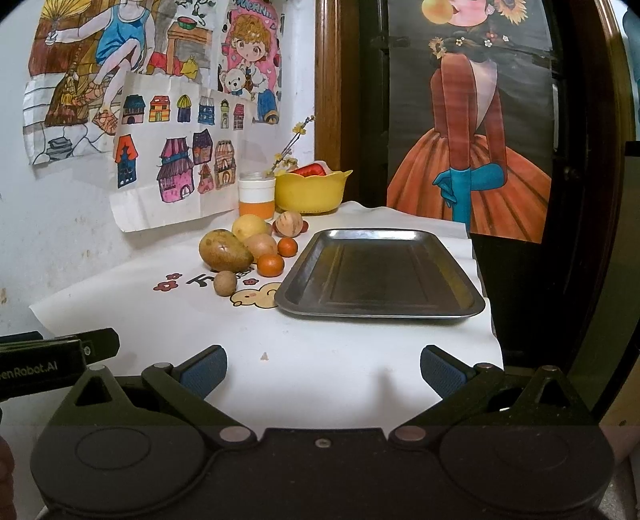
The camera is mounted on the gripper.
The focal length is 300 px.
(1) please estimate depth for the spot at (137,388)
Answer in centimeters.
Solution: 7.1 centimeters or so.
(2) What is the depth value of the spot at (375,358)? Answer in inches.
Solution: Somewhere near 8.6 inches.
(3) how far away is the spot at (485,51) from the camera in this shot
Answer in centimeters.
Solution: 68.5 centimeters from the camera.
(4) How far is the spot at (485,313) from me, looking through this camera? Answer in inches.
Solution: That's 10.9 inches.
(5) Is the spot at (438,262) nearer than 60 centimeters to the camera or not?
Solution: yes
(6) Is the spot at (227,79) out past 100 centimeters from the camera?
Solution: no
